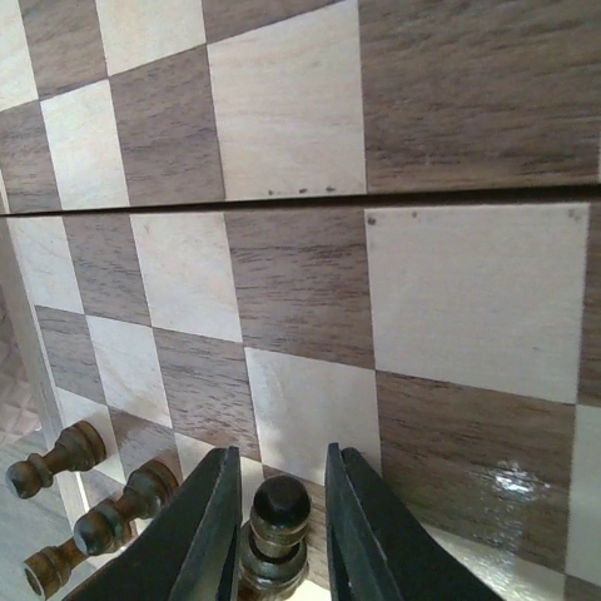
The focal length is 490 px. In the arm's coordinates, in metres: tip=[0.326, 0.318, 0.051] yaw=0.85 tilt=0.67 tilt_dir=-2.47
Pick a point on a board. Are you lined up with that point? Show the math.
Board: at (465, 288)
Going straight down, the gripper lands at: (310, 453)
Offset right in the image ≈ 0.027 m
Offset up in the image ≈ 0.041 m
Image right, in the arm's axes = (cos(yaw), sin(yaw)) = (cos(0.85), sin(0.85)) = (0.660, 0.751)
Image up, in the arm's axes = (-sin(yaw), cos(yaw)) = (-0.751, 0.660)
Move = offset right · image right + offset up · image up = 0.027 · (0.660, 0.751) + 0.041 · (-0.751, 0.660) = (-0.013, 0.047) m
Target = tip + move = (0.326, 0.318) + (-0.013, 0.047) = (0.313, 0.365) m
Distance to move = √((-0.013)² + 0.047²) = 0.049 m
Lined up (within 0.02 m)? 0.049 ≥ 0.02, so no
